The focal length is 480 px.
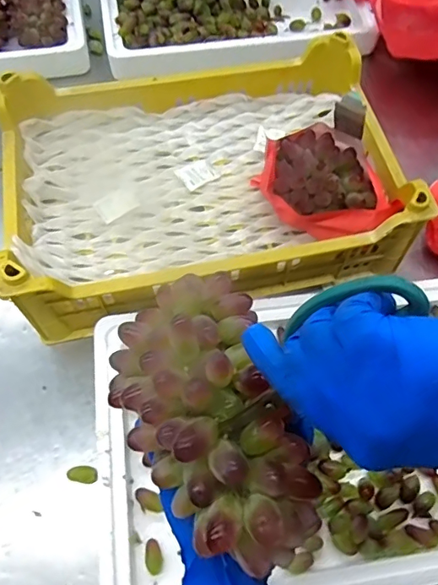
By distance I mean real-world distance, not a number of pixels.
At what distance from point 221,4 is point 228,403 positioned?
2.385ft

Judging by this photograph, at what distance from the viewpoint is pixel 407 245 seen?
1.805 feet

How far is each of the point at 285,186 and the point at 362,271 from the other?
0.161 metres

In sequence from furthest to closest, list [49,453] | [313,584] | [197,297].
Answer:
[49,453] → [313,584] → [197,297]

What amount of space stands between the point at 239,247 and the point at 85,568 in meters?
0.375

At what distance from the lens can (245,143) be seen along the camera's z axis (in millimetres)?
650

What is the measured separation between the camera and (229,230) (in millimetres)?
603

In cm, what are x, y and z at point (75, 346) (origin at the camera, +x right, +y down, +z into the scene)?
(-17.0, 6.4, 58.0)

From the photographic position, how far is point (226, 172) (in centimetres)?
63.6

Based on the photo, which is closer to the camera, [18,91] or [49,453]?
[49,453]

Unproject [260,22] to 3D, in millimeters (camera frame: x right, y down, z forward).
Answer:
(68, -440, 778)

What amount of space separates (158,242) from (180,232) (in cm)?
3.1

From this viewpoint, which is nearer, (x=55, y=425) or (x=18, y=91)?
(x=55, y=425)

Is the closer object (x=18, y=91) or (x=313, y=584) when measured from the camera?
(x=313, y=584)

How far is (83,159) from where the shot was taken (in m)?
0.641

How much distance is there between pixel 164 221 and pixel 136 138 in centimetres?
13.6

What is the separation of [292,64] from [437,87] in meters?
0.272

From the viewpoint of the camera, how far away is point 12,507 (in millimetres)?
497

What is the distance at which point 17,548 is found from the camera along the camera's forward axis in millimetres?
480

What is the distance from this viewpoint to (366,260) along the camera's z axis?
1.917 ft

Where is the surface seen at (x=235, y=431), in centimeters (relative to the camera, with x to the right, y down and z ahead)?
(0.9, 8.0, 27.7)

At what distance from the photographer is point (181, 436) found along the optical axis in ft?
0.814

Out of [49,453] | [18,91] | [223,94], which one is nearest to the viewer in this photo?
[49,453]
